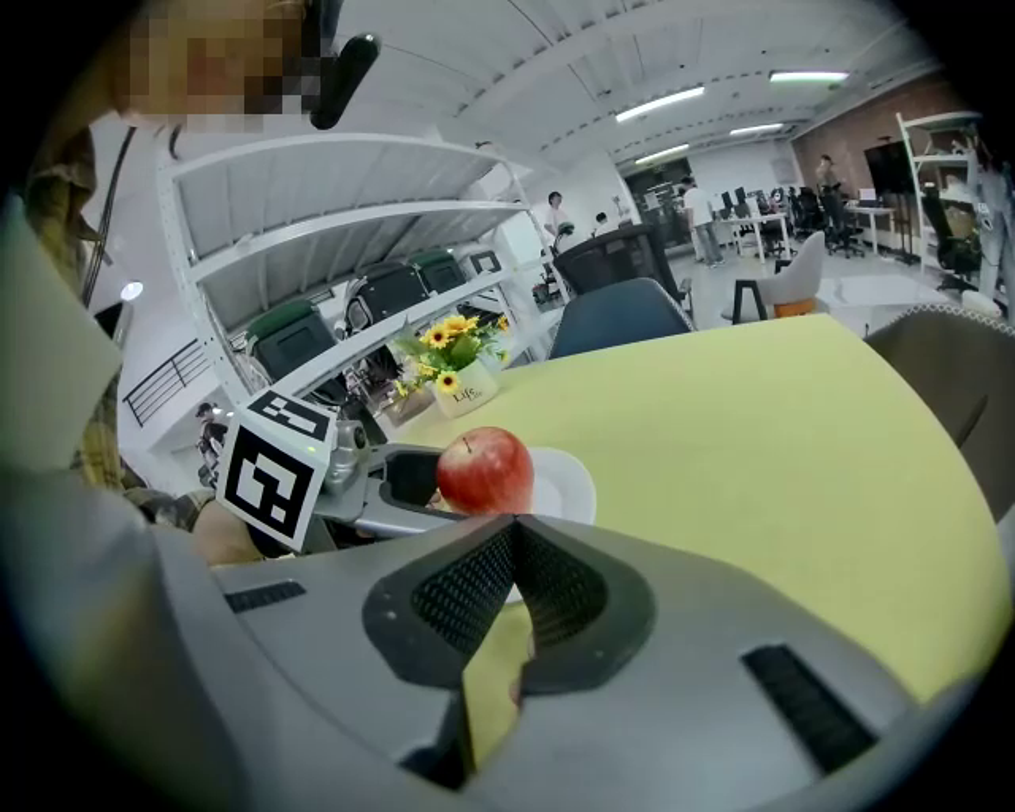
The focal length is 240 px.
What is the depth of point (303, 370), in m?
0.557
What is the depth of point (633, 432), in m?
0.228
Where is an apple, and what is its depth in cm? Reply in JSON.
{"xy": [482, 473], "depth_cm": 16.6}
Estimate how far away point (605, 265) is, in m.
0.906
